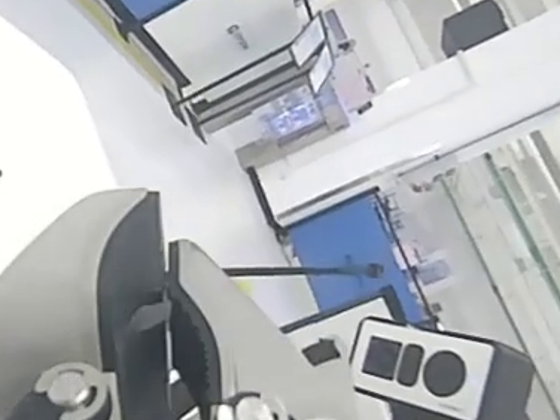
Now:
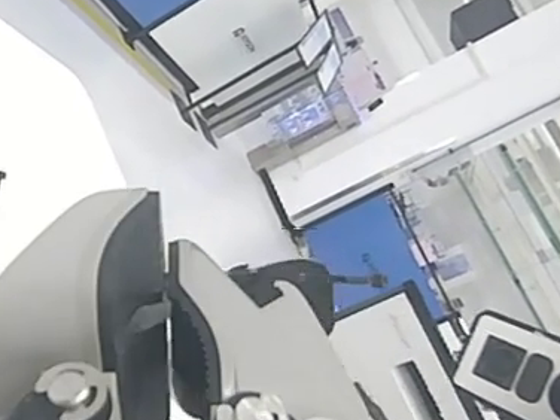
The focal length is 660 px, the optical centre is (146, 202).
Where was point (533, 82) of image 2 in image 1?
[520, 93]
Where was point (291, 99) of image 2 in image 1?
[282, 98]
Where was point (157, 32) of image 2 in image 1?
[151, 24]
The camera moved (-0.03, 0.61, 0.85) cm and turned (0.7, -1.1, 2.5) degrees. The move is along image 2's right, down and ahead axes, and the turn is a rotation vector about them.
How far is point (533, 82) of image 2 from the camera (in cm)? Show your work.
Same point in image 1: (520, 93)
Lens distortion: small
Without the rotation = (520, 93) rotated by (-0.7, 1.1, -2.5) degrees = (531, 83)
Shift in x = 531 - 533 = -2 px, too small to triangulate
Estimated depth: about 266.7 cm
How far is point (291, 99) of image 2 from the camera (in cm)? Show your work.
Same point in image 1: (282, 98)
Lens distortion: small
Without the rotation = (282, 98) rotated by (-0.7, 1.1, -2.5) degrees = (290, 100)
Shift in x = 290 - 291 = -1 px, too small to triangulate
Estimated depth: about 352.4 cm
